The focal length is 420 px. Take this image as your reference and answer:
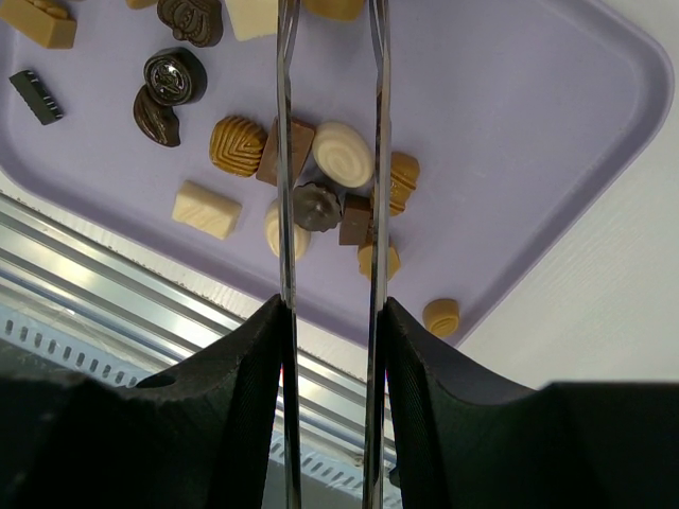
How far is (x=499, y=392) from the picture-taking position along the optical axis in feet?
0.235

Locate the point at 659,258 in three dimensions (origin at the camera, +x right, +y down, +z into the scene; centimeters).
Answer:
(18.8, 0.2, 24.3)

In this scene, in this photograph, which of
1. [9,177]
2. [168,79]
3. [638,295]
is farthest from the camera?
[638,295]

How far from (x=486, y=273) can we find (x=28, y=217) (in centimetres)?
29.5

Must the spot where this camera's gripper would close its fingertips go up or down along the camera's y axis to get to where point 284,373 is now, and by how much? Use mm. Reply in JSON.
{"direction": "down", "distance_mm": 21}

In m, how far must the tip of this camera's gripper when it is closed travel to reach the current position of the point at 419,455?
0.079

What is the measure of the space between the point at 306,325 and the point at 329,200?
0.109 meters

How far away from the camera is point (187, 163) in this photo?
0.235 m

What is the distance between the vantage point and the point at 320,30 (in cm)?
19.5

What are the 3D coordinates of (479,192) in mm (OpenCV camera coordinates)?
(76, -34, 229)

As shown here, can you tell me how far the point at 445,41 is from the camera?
0.636 feet

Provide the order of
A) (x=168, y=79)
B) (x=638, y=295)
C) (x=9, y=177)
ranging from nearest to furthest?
(x=168, y=79) < (x=9, y=177) < (x=638, y=295)

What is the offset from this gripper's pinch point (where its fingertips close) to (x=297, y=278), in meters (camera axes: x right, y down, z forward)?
(-0.025, -0.002, 0.120)

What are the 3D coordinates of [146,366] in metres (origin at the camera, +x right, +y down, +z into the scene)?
(-0.153, 0.088, 0.325)

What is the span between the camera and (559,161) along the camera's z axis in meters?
0.217

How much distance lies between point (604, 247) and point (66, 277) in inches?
13.82

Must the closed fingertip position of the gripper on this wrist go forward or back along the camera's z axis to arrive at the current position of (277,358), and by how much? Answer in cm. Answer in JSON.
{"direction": "back", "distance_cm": 3.1}

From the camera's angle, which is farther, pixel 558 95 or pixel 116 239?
pixel 116 239

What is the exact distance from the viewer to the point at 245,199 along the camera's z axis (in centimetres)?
24.4

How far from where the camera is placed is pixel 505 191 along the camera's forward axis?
22.8 centimetres

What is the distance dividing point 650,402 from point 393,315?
0.313 feet

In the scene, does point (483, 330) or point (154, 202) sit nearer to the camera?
point (154, 202)

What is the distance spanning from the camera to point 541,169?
0.220 m

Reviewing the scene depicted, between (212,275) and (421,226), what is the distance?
13.4 cm

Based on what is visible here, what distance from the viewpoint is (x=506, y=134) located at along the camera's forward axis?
0.212 m
